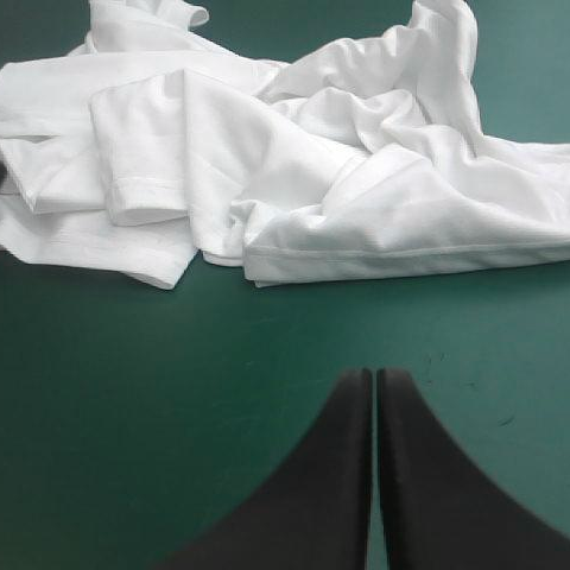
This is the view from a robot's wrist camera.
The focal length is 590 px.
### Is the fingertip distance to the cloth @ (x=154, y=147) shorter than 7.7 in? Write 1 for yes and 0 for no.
0

